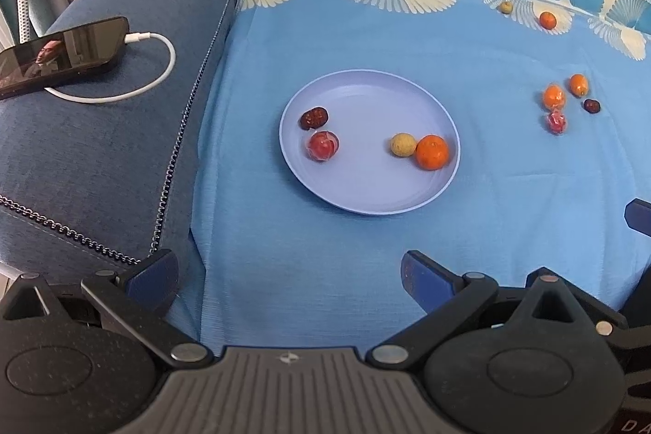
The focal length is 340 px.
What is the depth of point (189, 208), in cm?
32.8
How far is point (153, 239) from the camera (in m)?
0.266
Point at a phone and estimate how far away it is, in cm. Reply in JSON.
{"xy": [53, 58], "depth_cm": 24.0}
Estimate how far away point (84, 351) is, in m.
0.053
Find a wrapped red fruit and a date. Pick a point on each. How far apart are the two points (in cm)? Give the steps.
Wrapped red fruit: at (322, 146), depth ≈ 35.2 cm
Date: at (314, 118), depth ≈ 38.1 cm
Offset across the image ≈ 3.4 cm
Depth offset = 38.1 − 35.2 = 2.9 cm
Straight-line distance = √(offset across the image² + depth offset²) = √(3.4² + 2.9²) = 4.5 cm
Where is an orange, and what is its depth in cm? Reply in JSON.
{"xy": [432, 152], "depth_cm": 34.0}
